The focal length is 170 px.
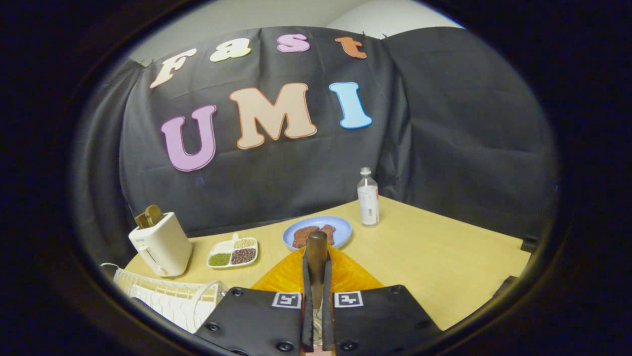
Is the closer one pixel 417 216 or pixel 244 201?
pixel 417 216

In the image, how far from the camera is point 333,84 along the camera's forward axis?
0.747m

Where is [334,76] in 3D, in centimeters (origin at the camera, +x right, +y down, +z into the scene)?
(9.7, -64.2, 74.8)

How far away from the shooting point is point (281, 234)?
52.2cm

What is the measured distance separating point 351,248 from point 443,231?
0.267 metres

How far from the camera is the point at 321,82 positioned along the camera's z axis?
0.730m

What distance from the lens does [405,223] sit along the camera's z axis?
453 mm

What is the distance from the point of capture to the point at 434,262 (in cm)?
23.3

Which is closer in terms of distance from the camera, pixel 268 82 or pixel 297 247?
pixel 297 247

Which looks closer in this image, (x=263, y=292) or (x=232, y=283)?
(x=263, y=292)

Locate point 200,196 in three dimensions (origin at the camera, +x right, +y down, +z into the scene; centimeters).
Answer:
(-52.0, 8.8, 60.8)

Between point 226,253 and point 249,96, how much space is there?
2.352ft

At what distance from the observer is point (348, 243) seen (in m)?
0.406

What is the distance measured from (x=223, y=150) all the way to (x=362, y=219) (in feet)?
2.068

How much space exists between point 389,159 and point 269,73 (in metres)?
0.842

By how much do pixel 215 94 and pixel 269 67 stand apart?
0.307 meters

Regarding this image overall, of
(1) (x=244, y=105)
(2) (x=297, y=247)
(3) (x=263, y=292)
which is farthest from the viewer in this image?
(1) (x=244, y=105)

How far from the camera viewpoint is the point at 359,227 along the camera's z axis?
19.33 inches

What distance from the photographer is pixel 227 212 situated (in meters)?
0.662

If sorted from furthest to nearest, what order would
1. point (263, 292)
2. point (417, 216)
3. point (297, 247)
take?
1. point (417, 216)
2. point (297, 247)
3. point (263, 292)

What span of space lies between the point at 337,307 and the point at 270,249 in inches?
16.97

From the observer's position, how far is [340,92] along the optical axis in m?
0.763

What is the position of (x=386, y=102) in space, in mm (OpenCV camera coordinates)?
(409, -513, 810)
